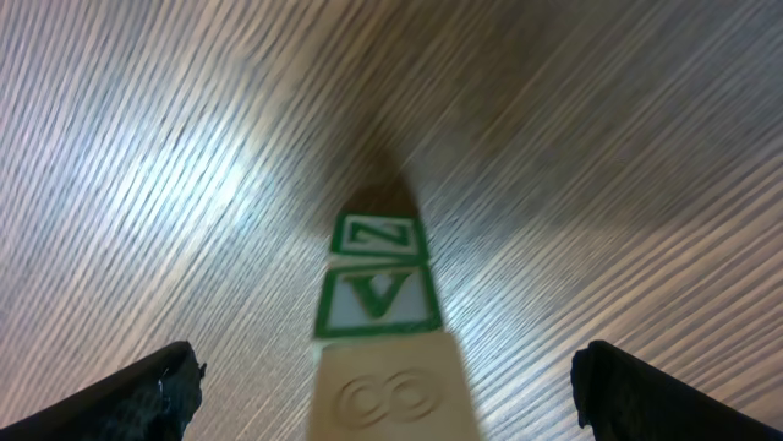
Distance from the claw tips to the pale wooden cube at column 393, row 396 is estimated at 24 millimetres.
